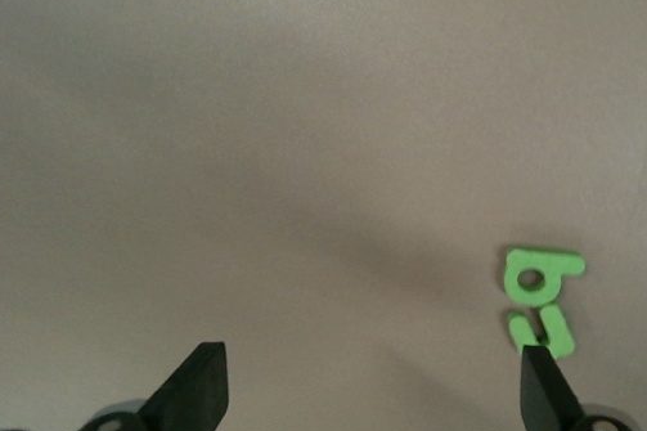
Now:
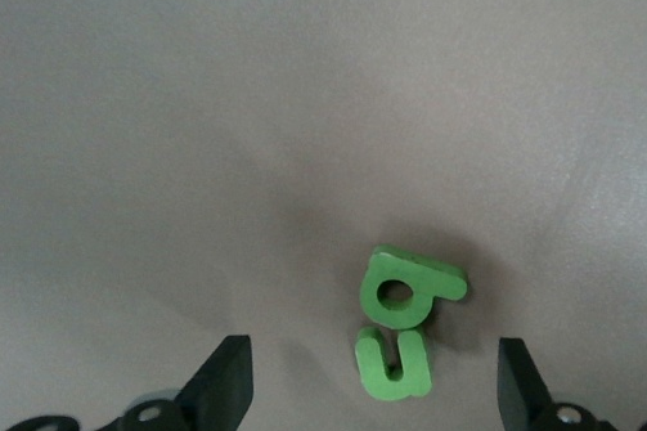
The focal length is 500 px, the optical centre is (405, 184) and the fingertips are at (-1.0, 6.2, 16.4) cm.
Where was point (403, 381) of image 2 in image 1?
[551, 345]
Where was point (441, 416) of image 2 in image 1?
[587, 369]
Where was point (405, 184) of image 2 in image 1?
[519, 196]
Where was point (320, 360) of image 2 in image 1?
[483, 341]
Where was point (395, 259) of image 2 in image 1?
[525, 253]
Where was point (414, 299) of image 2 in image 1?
[546, 280]
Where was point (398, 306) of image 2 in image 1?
[535, 289]
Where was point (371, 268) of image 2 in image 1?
[509, 264]
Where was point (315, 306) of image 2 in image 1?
[472, 302]
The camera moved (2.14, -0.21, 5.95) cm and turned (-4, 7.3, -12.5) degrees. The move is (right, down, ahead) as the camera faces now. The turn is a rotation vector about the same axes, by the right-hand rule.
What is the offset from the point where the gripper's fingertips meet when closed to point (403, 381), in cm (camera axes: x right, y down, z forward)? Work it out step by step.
Match in image 1: (551, 345)
Lens distortion: small
Corrected for the turn = (551, 345) rotated by (4, -7.3, 12.5) degrees = (450, 324)
Parallax in y = 324 - 381 = -57 px
Pixels from centre = 324 - 184 = 140 px
Depth = (focal length · move down - pixels from centre · move ahead) / parallax = (500 · (-0.21) - 140 · 5.95) / (-57) = (-105 - 833) / (-57) = -938 / (-57) = 16.5 cm
Right of the camera = (x - centre x) · depth / focal length = (403 - 405) · 16.5 / 500 = -0.1 cm
Down from the camera = (y - centre y) · depth / focal length = (381 - 184) · 16.5 / 500 = 6.5 cm
Offset = (right, down, depth) - fingertips = (-0.1, 6.5, 16.5) - (-1.0, 6.2, 16.4) = (0.9, 0.3, 0.1) cm
Between the fingers? yes
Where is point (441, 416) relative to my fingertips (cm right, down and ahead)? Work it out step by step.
Match in image 1: (587, 369)
Lens distortion: small
Corrected for the turn = (587, 369) rotated by (4, -7.3, 12.5) degrees = (477, 351)
Parallax in y = 351 - 416 = -65 px
Pixels from centre = 351 - 184 = 167 px
Depth = (focal length · move down - pixels from centre · move ahead) / parallax = (500 · (-0.21) - 167 · 5.95) / (-65) = (-105 - 993.65) / (-65) = -1098.65 / (-65) = 16.9 cm
Right of the camera = (x - centre x) · depth / focal length = (441 - 405) · 16.9 / 500 = 1.2 cm
Down from the camera = (y - centre y) · depth / focal length = (416 - 184) · 16.9 / 500 = 7.8 cm
Offset = (right, down, depth) - fingertips = (1.2, 7.8, 16.9) - (-1.0, 6.2, 16.4) = (2.2, 1.6, 0.5) cm
Between the fingers? maybe
